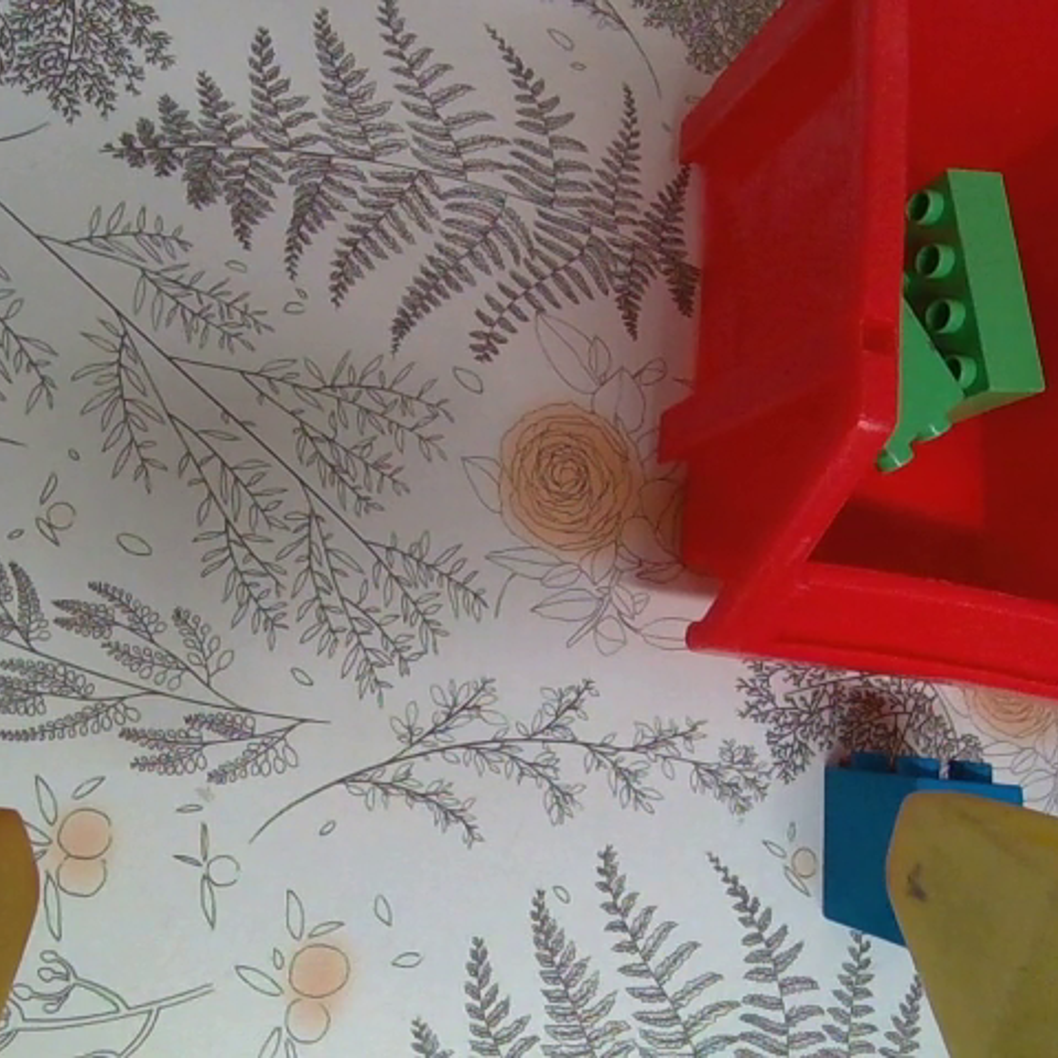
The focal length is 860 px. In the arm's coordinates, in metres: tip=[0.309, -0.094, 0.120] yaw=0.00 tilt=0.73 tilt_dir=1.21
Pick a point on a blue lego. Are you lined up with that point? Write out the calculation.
Blue lego: pixel (865, 792)
Going straight down, the gripper lands at: (315, 783)
Error right in the image ≈ 0.134 m
Error up in the image ≈ -0.006 m
Image right, in the arm's axes = (cos(yaw), sin(yaw)) = (cos(0.00), sin(0.00)) = (1.000, 0.000)
Image up, in the arm's axes = (-sin(yaw), cos(yaw)) = (0.000, 1.000)
Move = error right × image right + error up × image up = 0.134 × (1.000, 0.000) + (-0.006) × (0.000, 1.000) = (0.134, -0.006) m
Target = tip + move = (0.309, -0.094) + (0.134, -0.006) = (0.443, -0.100) m
Length of the move = √(0.134² + (-0.006)²) = 0.134 m
Lined up (within 0.02 m)? 0.134 ≥ 0.02, so no
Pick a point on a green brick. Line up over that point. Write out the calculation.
Green brick: pixel (968, 296)
Going straight down, the gripper lands at: (315, 783)
Error right in the image ≈ 0.164 m
Error up in the image ≈ 0.122 m
Image right, in the arm's axes = (cos(yaw), sin(yaw)) = (cos(0.00), sin(0.00)) = (1.000, 0.000)
Image up, in the arm's axes = (-sin(yaw), cos(yaw)) = (0.000, 1.000)
Move = error right × image right + error up × image up = 0.164 × (1.000, 0.000) + 0.122 × (0.000, 1.000) = (0.164, 0.122) m
Target = tip + move = (0.309, -0.094) + (0.164, 0.122) = (0.473, 0.028) m
Length of the move = √(0.164² + 0.122²) = 0.204 m
Lined up already (within 0.02 m)? 0.204 ≥ 0.02, so no
